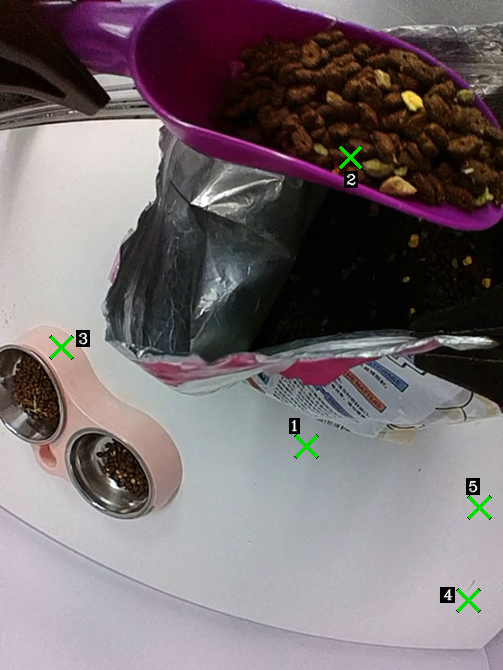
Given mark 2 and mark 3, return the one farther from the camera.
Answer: Mark 3
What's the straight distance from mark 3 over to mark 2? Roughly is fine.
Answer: 17 in
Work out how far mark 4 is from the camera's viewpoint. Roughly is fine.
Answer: 15 in
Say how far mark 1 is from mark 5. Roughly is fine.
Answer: 10 in
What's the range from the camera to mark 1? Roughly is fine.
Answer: 15 in
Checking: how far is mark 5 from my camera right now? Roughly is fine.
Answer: 14 in
